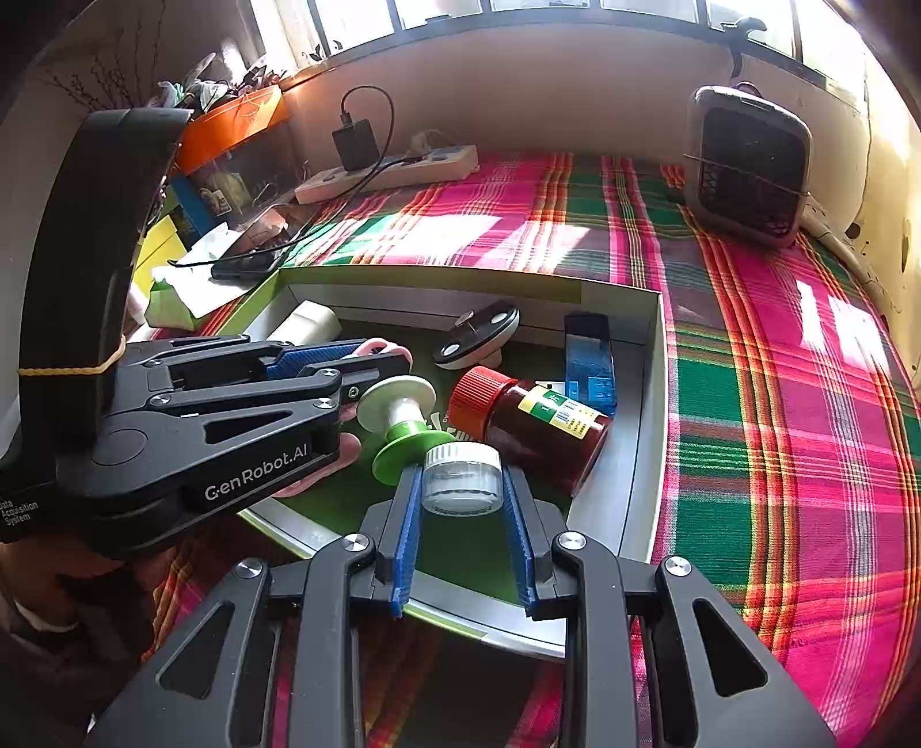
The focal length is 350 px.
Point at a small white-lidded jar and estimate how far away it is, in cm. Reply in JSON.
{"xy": [460, 480], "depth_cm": 10.8}
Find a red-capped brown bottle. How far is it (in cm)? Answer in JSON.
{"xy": [535, 426], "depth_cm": 11.5}
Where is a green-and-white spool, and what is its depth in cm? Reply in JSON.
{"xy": [402, 426], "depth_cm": 12.9}
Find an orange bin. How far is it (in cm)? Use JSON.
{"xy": [229, 123], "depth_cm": 34.3}
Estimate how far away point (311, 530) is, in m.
0.135
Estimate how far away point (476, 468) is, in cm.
11.0
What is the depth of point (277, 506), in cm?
14.4
